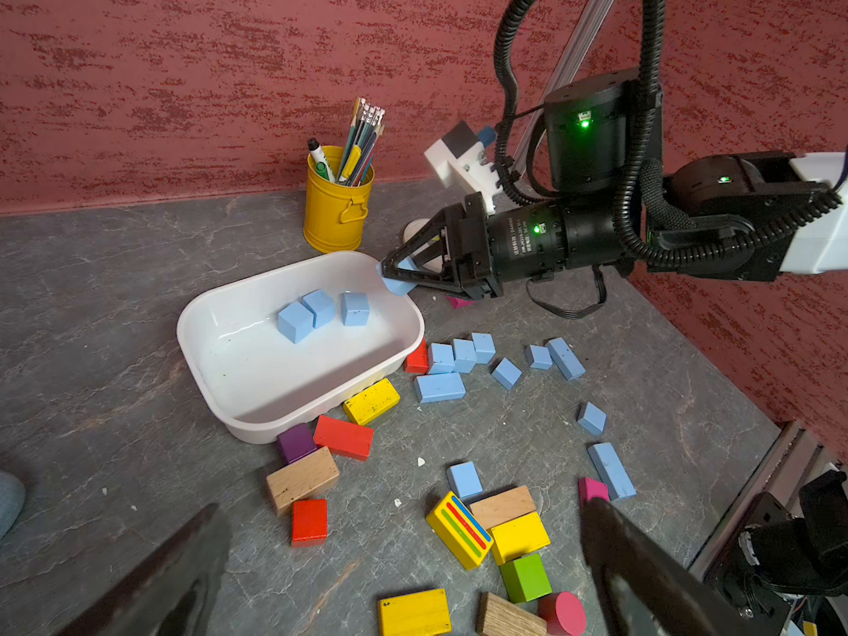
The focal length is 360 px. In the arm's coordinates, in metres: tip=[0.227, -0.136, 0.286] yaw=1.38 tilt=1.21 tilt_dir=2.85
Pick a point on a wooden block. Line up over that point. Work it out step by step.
Wooden block: at (298, 482)
Where the gripper would land: (318, 610)
Offset right in the image: about -0.034 m
Offset up in the image: about 0.083 m
Image right, in the arm's axes = (cos(yaw), sin(yaw)) = (cos(1.38), sin(1.38)) = (0.190, 0.982)
Image up, in the arm's axes = (-sin(yaw), cos(yaw)) = (-0.982, 0.190)
Move = offset right * image right + offset up * image up = -0.034 * (0.190, 0.982) + 0.083 * (-0.982, 0.190) = (-0.088, -0.018) m
New position = tip + move = (0.227, -0.136) + (-0.088, -0.018) = (0.139, -0.154) m
Distance to move = sqrt((-0.088)^2 + (-0.018)^2) = 0.090 m
Lined up already (within 0.02 m)? 0.090 >= 0.02, so no
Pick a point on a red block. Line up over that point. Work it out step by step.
Red block: at (347, 438)
Where the gripper would land: (318, 610)
Offset right in the image: about 0.008 m
Offset up in the image: about 0.133 m
Image right, in the arm's axes = (cos(yaw), sin(yaw)) = (cos(1.38), sin(1.38)) = (0.190, 0.982)
Image up, in the arm's axes = (-sin(yaw), cos(yaw)) = (-0.982, 0.190)
Move = offset right * image right + offset up * image up = 0.008 * (0.190, 0.982) + 0.133 * (-0.982, 0.190) = (-0.129, 0.033) m
New position = tip + move = (0.227, -0.136) + (-0.129, 0.033) = (0.098, -0.103) m
Distance to move = sqrt((-0.129)^2 + 0.033^2) = 0.133 m
Lined up already (within 0.02 m)? 0.133 >= 0.02, so no
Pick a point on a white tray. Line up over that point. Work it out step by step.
White tray: at (270, 382)
Where the gripper would land: (318, 610)
Offset right in the image: about -0.084 m
Offset up in the image: about 0.187 m
Image right, in the arm's axes = (cos(yaw), sin(yaw)) = (cos(1.38), sin(1.38)) = (0.190, 0.982)
Image up, in the arm's axes = (-sin(yaw), cos(yaw)) = (-0.982, 0.190)
Move = offset right * image right + offset up * image up = -0.084 * (0.190, 0.982) + 0.187 * (-0.982, 0.190) = (-0.200, -0.047) m
New position = tip + move = (0.227, -0.136) + (-0.200, -0.047) = (0.027, -0.183) m
Distance to move = sqrt((-0.200)^2 + (-0.047)^2) = 0.205 m
Lined up already (within 0.02 m)? 0.205 >= 0.02, so no
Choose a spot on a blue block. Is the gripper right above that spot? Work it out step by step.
Blue block: at (606, 460)
Where the gripper would land: (318, 610)
Offset right in the image: about 0.330 m
Offset up in the image: about 0.142 m
Image right, in the arm's axes = (cos(yaw), sin(yaw)) = (cos(1.38), sin(1.38)) = (0.190, 0.982)
Image up, in the arm's axes = (-sin(yaw), cos(yaw)) = (-0.982, 0.190)
Move = offset right * image right + offset up * image up = 0.330 * (0.190, 0.982) + 0.142 * (-0.982, 0.190) = (-0.077, 0.351) m
New position = tip + move = (0.227, -0.136) + (-0.077, 0.351) = (0.150, 0.215) m
Distance to move = sqrt((-0.077)^2 + 0.351^2) = 0.359 m
Lined up (within 0.02 m)? 0.359 >= 0.02, so no
